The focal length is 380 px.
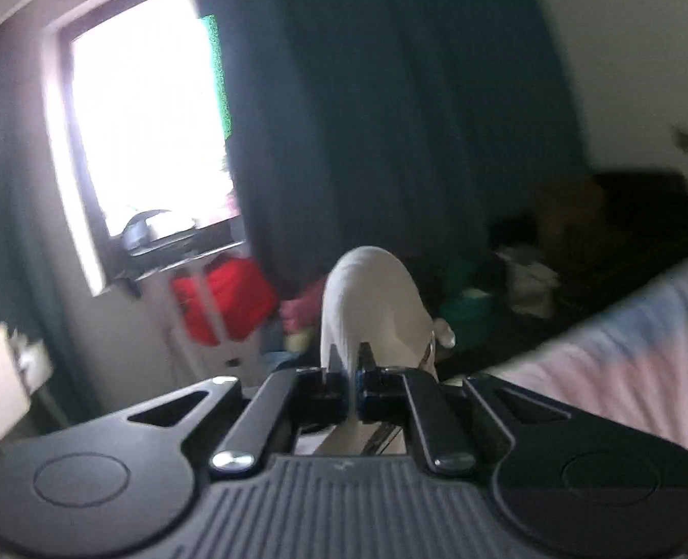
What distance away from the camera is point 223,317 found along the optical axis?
118.5 cm

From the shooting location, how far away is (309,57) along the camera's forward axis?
123.2 cm

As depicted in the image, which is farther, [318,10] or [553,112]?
[553,112]

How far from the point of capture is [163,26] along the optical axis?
128.2cm

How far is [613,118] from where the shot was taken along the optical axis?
46.21 inches

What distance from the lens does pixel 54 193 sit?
4.428 feet

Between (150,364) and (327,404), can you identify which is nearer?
(327,404)

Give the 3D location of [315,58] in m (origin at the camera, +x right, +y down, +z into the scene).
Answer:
(-0.108, -0.819, 1.235)

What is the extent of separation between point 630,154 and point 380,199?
108.0 centimetres

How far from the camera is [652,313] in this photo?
47.3cm

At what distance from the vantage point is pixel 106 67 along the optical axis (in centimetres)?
129.2

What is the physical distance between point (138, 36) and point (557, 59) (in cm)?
192.5

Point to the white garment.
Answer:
(371, 298)

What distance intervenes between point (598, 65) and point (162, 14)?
191.6 centimetres

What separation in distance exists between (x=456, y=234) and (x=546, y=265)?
40.1 centimetres

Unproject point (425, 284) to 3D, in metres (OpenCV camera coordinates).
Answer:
(0.237, 0.015, 1.094)

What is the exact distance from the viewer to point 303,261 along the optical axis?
4.612 ft

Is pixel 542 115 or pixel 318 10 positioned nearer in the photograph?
pixel 318 10
